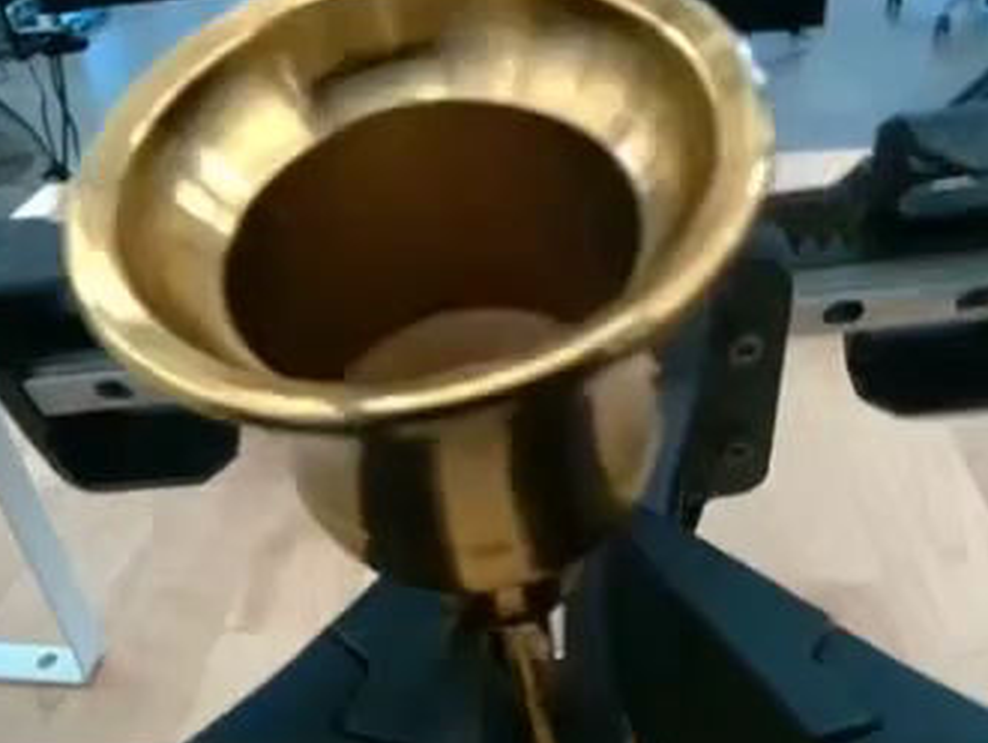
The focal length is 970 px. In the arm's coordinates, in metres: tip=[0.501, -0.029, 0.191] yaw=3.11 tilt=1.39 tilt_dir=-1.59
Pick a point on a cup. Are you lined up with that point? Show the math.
Cup: at (414, 241)
Going straight down, the gripper lands at: (537, 538)
Offset right in the image: about -0.010 m
Offset up in the image: about -0.002 m
Image right, in the arm's axes = (cos(yaw), sin(yaw)) = (cos(3.11), sin(3.11)) = (-1.000, 0.032)
Image up, in the arm's axes = (-sin(yaw), cos(yaw)) = (-0.032, -1.000)
Move = offset right * image right + offset up * image up = -0.010 * (-1.000, 0.032) + (-0.002) * (-0.032, -1.000) = (0.010, 0.002) m
New position = tip + move = (0.501, -0.029) + (0.010, 0.002) = (0.511, -0.027) m
Distance to move = sqrt(0.010^2 + 0.002^2) = 0.010 m
Lined up (within 0.02 m)? 0.010 < 0.02, so yes
